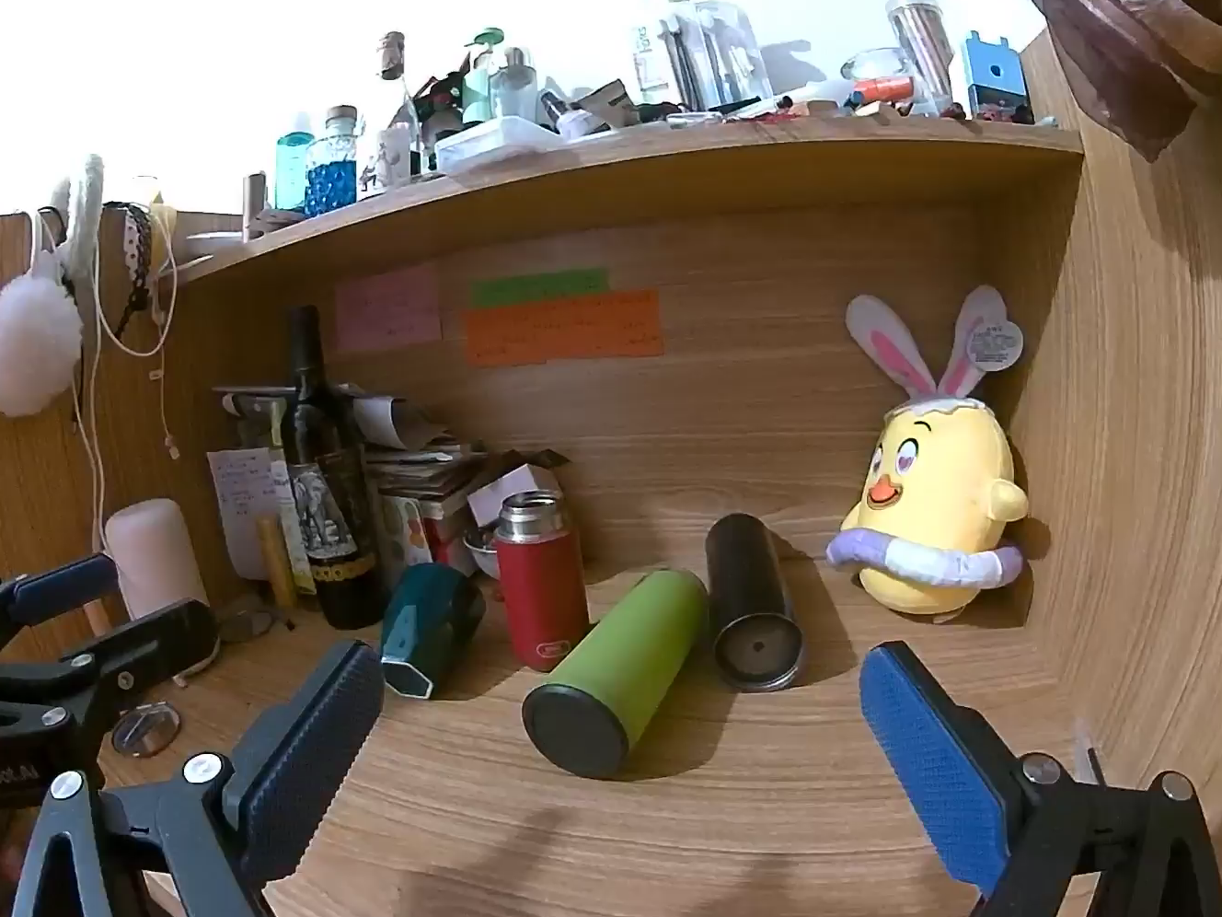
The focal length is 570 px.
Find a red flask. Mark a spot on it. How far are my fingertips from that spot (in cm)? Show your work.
Where the fingertips would meet: pixel (622, 644), depth ≈ 12.9 cm
Red flask: pixel (545, 594), depth ≈ 39.3 cm
Forward = object depth - fingertip depth = 39.3 - 12.9 = 26.4 cm
Right of the fingertips ≈ -5.3 cm
Down from the fingertips ≈ 3.8 cm
Straight-line distance = √(forward² + right² + down²) = √(26.4² + (-5.3)² + 3.8²) = 27.2 cm
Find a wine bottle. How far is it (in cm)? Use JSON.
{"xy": [325, 457], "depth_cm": 44.4}
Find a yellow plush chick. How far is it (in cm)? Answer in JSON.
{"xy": [939, 486], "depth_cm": 37.2}
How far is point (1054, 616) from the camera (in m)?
0.321
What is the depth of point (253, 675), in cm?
40.2
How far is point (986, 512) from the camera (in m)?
0.351
